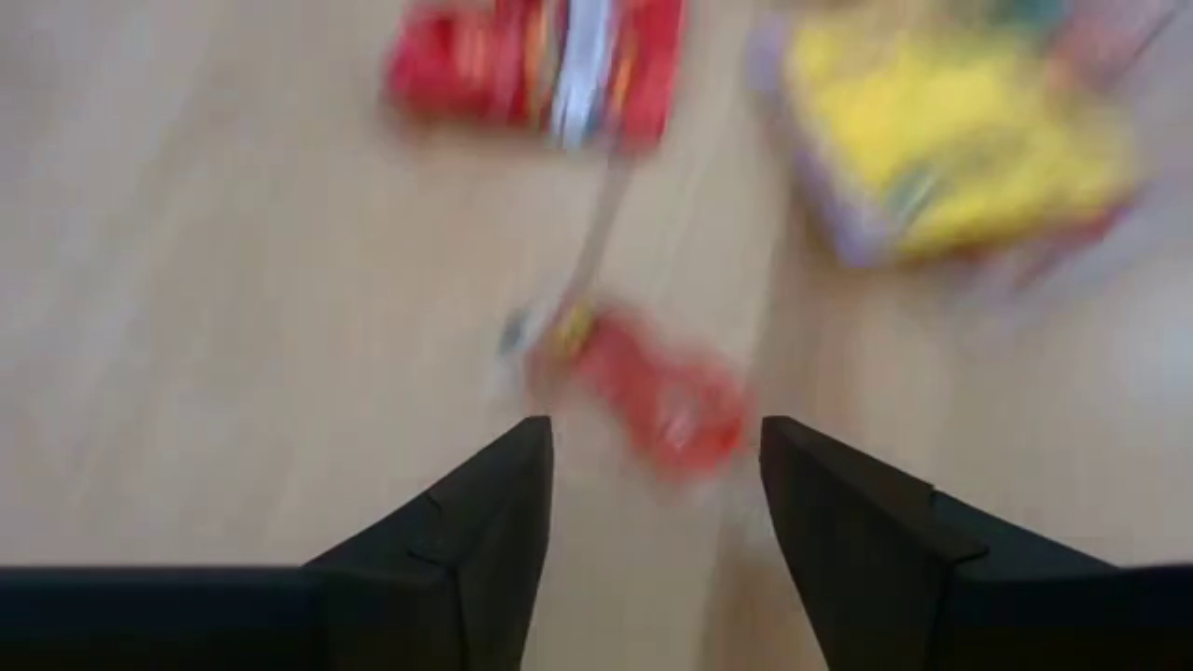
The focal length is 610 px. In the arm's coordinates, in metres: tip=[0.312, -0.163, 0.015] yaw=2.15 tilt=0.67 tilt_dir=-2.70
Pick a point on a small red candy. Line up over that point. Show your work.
Small red candy: at (651, 388)
Going straight down, the gripper lands at: (632, 466)
Offset right in the image ≈ 0.005 m
Offset up in the image ≈ 0.018 m
Image right, in the arm's axes = (cos(yaw), sin(yaw)) = (cos(2.15), sin(2.15)) = (-0.547, 0.837)
Image up, in the arm's axes = (-sin(yaw), cos(yaw)) = (-0.837, -0.547)
Move = offset right × image right + offset up × image up = 0.005 × (-0.547, 0.837) + 0.018 × (-0.837, -0.547) = (-0.018, -0.006) m
New position = tip + move = (0.312, -0.163) + (-0.018, -0.006) = (0.294, -0.169) m
Distance to move = √((-0.018)² + (-0.006)²) = 0.019 m
Lined up to begin with (within 0.02 m)? 0.019 < 0.02, so yes
